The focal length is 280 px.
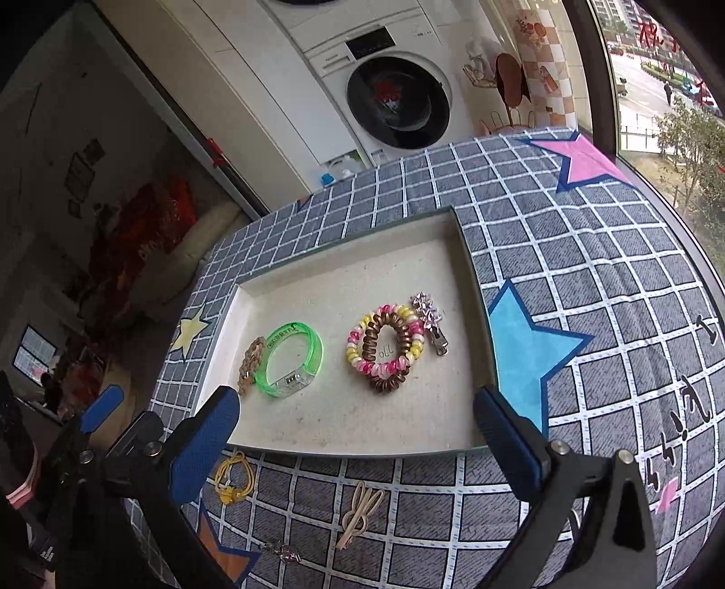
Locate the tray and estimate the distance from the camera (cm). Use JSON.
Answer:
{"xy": [332, 294], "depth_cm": 29.5}

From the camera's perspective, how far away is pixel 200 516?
0.205m

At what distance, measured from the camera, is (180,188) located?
1.371 metres

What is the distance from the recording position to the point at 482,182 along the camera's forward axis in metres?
0.291

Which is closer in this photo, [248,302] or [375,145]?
[248,302]

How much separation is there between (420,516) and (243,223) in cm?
149.2

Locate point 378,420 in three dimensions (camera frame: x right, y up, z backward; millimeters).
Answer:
(17, -81, -193)

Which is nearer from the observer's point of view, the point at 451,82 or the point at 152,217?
the point at 451,82

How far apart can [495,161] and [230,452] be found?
0.475m

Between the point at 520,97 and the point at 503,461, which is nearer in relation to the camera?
the point at 503,461

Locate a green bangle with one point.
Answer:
(290, 357)

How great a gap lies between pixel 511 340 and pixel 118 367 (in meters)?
2.468

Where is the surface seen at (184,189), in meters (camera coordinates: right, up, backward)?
(-1.058, 0.746, -1.383)

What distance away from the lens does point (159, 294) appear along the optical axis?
128.0cm

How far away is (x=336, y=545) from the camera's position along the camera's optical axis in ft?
0.457

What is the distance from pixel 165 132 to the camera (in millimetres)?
1473

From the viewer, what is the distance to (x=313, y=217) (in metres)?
0.434

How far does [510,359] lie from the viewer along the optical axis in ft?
0.567

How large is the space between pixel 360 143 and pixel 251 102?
610 mm
